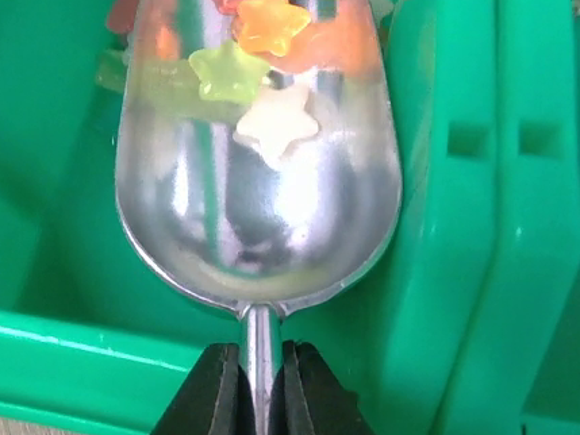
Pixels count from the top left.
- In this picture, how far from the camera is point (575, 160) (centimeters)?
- ~8.0 cm.
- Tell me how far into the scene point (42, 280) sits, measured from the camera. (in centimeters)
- ~15.3 cm.
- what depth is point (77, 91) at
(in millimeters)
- ~163 mm.
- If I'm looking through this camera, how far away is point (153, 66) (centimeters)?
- ~12.1 cm.
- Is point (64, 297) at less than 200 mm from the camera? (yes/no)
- Yes.
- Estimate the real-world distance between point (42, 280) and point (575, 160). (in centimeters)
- ~13.9 cm.
